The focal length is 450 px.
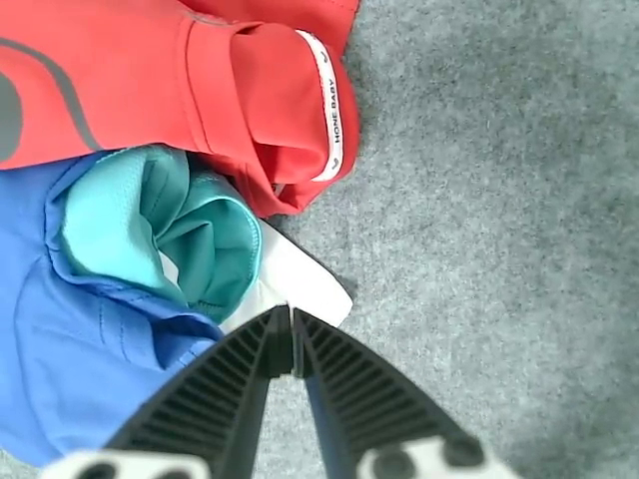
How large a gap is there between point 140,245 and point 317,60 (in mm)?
103

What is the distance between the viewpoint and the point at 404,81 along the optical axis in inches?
9.13

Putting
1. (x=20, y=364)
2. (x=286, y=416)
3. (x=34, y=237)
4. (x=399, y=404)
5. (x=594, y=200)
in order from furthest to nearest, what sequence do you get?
(x=286, y=416) → (x=594, y=200) → (x=20, y=364) → (x=34, y=237) → (x=399, y=404)

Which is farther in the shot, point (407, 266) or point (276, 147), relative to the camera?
point (407, 266)

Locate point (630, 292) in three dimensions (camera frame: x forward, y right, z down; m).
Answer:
(0.233, 0.161, 0.027)

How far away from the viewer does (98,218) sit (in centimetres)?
15.4

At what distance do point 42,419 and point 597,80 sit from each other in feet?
0.971

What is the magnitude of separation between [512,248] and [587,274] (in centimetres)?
4.0

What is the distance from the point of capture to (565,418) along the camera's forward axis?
0.812 ft

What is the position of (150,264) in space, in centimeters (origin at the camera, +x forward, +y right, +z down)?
(16.2, -6.0, 0.9)

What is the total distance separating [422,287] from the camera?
0.247 metres

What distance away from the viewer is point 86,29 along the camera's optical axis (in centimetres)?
15.3

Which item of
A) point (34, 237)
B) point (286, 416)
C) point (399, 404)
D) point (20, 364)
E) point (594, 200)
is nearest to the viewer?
point (399, 404)

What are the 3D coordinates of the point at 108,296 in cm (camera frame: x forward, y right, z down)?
(16.0, -7.4, 2.0)

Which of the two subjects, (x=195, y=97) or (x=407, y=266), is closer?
(x=195, y=97)

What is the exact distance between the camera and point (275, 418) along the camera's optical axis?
27.3 centimetres

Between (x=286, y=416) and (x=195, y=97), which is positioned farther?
(x=286, y=416)

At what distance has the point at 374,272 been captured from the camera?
25.0 cm

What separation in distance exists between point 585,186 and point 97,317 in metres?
0.229

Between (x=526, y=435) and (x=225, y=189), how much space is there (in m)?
0.211

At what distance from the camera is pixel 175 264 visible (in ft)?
0.655

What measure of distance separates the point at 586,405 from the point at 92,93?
0.908 feet

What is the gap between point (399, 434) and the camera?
0.080 metres
